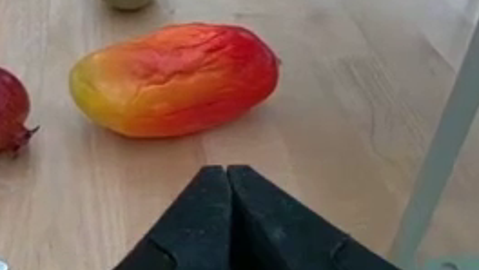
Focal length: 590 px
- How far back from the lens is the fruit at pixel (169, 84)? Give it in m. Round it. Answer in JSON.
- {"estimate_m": 0.32}
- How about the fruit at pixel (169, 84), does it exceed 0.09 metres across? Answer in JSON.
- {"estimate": false}
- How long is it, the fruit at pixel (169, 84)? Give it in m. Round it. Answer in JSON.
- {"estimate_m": 0.11}
